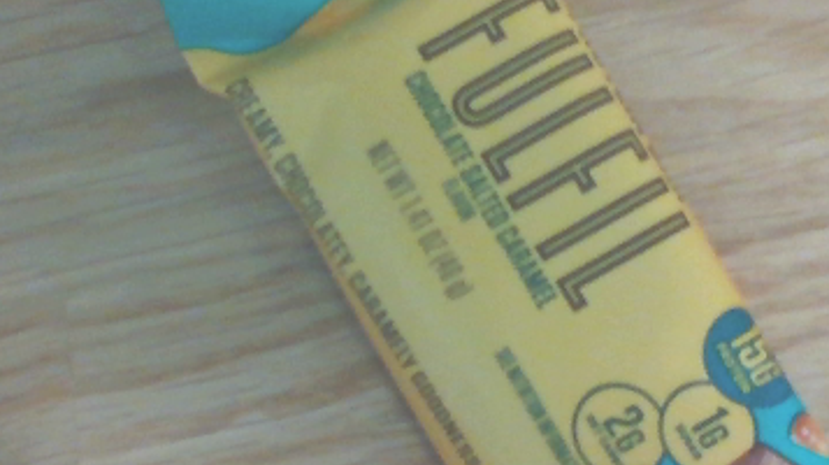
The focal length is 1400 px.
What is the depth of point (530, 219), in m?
0.185
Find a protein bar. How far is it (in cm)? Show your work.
Position in the image: (588, 319)
Edge pixels: (433, 444), (727, 275)
Apparent size = √((727 - 433)² + (444 - 275)²) = 339 px
Actual size ≈ 4.5 cm
Distance = focal length · actual size / apparent size = 1400 · 4.5 / 339 = 18.6 cm
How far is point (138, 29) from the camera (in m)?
0.213
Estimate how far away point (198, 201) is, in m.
0.208
